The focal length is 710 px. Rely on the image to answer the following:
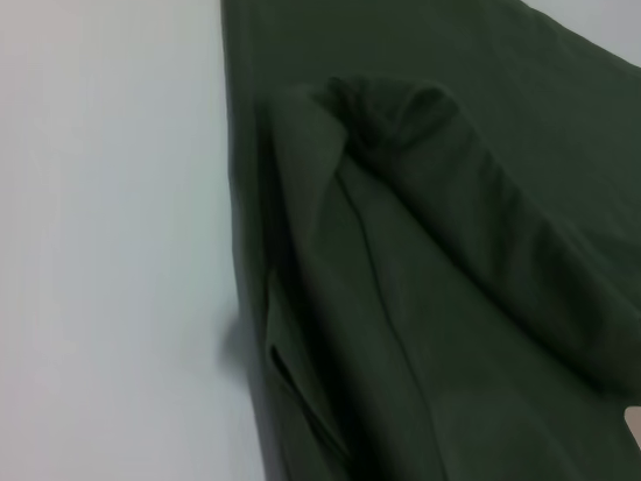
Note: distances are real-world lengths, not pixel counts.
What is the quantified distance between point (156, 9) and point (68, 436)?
179 mm

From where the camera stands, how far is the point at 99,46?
25.4 cm

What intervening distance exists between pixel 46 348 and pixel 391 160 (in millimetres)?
176

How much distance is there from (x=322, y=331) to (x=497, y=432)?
0.077 meters

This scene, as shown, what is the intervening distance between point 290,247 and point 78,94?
87mm

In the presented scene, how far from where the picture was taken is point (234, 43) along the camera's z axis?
300 millimetres

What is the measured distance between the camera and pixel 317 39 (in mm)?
339

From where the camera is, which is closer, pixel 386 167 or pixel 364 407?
pixel 364 407

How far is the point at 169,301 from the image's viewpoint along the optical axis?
210 mm

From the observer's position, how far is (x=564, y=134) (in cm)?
43.5

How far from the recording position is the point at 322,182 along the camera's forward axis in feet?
0.900

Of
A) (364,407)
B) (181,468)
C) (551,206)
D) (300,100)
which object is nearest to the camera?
(181,468)

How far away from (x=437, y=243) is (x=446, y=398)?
78 mm

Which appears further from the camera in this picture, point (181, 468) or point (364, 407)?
point (364, 407)

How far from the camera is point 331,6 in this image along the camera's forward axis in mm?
363

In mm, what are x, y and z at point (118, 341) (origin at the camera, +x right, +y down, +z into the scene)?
(-55, 28, 192)

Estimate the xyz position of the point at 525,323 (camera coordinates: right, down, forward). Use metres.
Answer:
(0.087, 0.036, 0.308)

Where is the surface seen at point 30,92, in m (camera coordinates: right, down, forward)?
(-0.092, -0.047, 0.225)

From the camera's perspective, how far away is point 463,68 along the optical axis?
41.2 centimetres

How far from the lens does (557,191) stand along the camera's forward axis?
15.41 inches

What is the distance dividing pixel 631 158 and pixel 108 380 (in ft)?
1.296

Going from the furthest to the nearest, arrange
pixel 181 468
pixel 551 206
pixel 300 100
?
pixel 551 206, pixel 300 100, pixel 181 468
